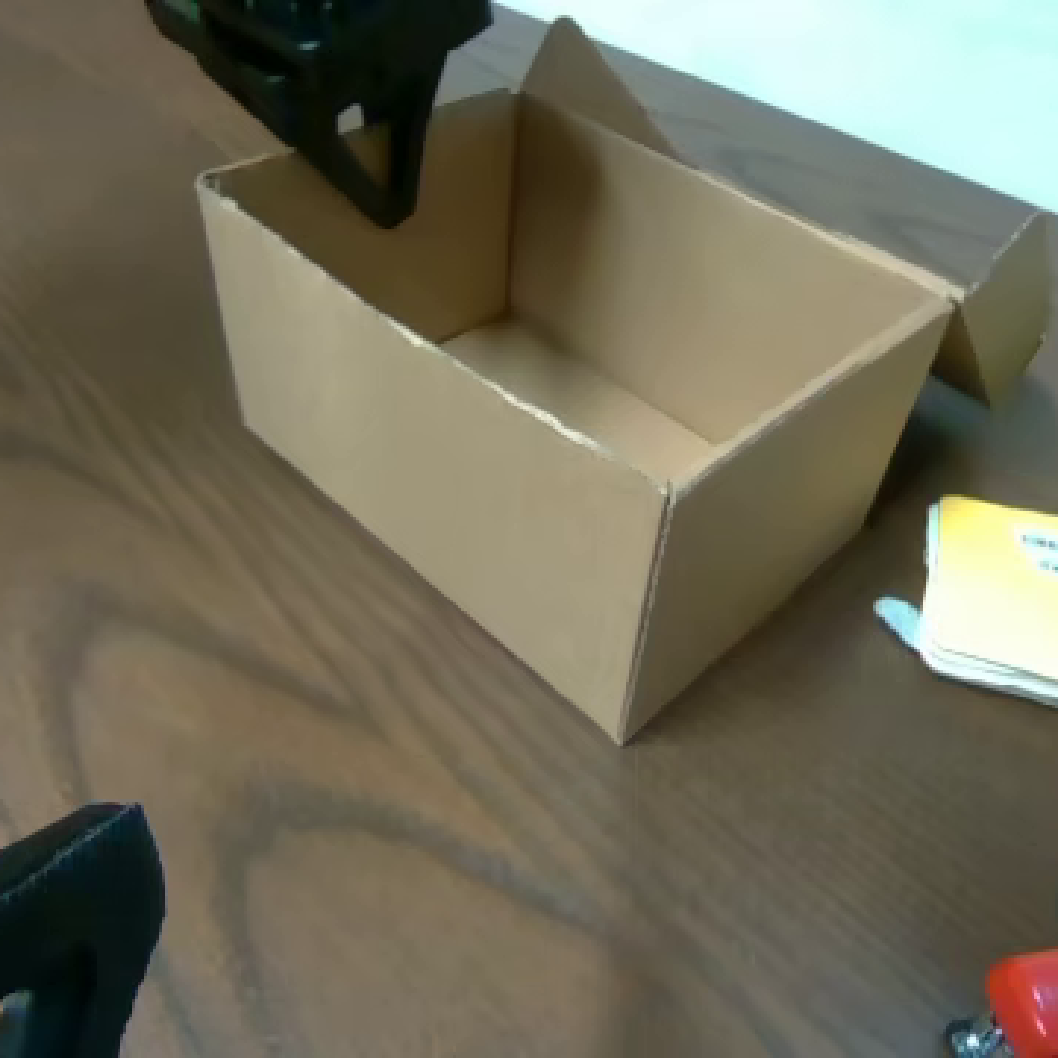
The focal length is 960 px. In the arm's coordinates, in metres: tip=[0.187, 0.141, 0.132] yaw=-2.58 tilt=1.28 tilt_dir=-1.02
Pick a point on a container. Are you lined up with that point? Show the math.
Container: at (553, 442)
Where the gripper would land if lowered vertically: below the image
Error right in the image ≈ -0.010 m
Error up in the image ≈ 0.138 m
Image right, in the arm's axes = (cos(yaw), sin(yaw)) = (cos(-2.58), sin(-2.58)) = (-0.846, -0.533)
Image up, in the arm's axes = (-sin(yaw), cos(yaw)) = (0.533, -0.846)
Move = error right * image right + error up * image up = -0.010 * (-0.846, -0.533) + 0.138 * (0.533, -0.846) = (0.082, -0.111) m
Target = tip + move = (0.187, 0.141) + (0.082, -0.111) = (0.269, 0.030) m
Distance to move = sqrt(0.082^2 + (-0.111)^2) = 0.138 m
Lined up (within 0.02 m)? 0.138 >= 0.02, so no
